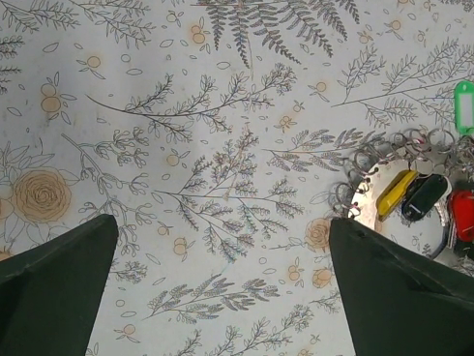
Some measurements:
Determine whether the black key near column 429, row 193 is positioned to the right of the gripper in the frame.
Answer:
Yes
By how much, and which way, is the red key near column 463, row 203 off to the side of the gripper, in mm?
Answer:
For the red key near column 463, row 203: 215 mm right.
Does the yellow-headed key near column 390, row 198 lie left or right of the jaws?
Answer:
That's right.
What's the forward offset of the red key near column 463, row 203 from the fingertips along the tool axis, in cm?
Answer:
Around 11.6 cm to go.
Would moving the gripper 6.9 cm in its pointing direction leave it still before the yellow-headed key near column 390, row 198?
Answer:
Yes
